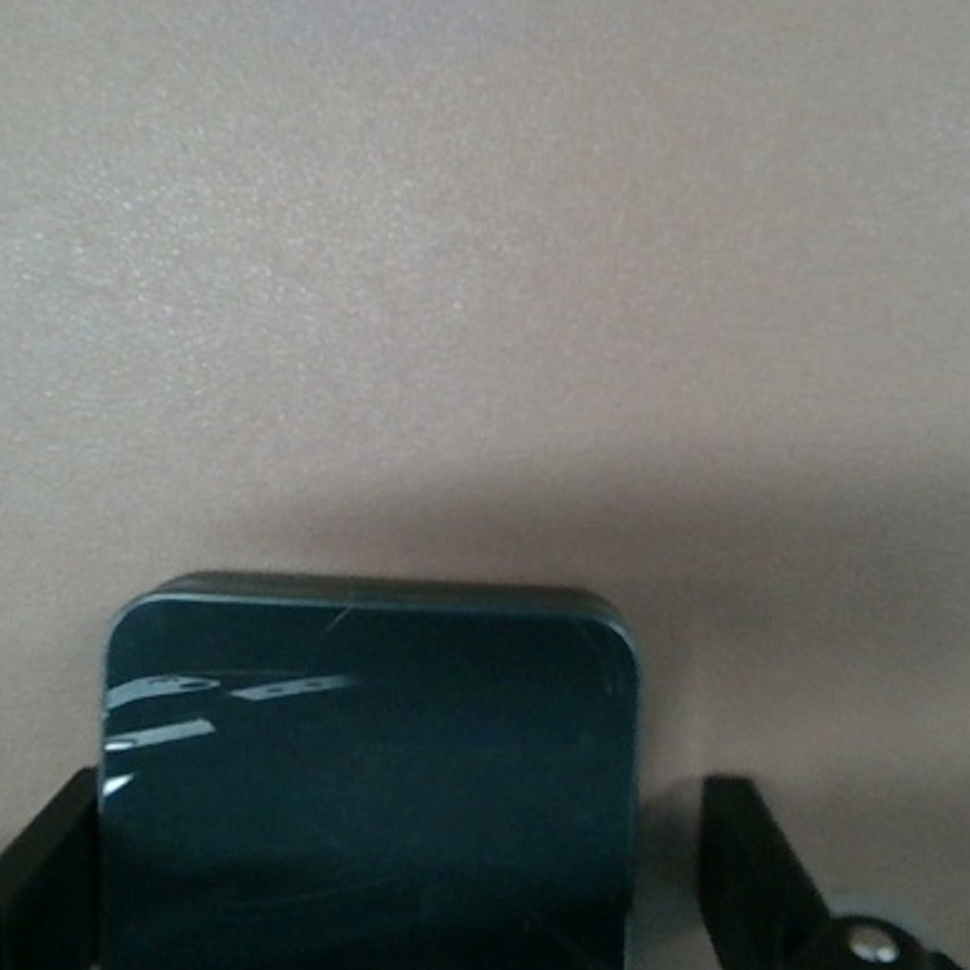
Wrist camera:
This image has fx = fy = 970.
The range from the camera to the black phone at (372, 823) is 0.131 m.
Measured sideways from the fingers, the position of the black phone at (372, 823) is 0.005 m to the left.
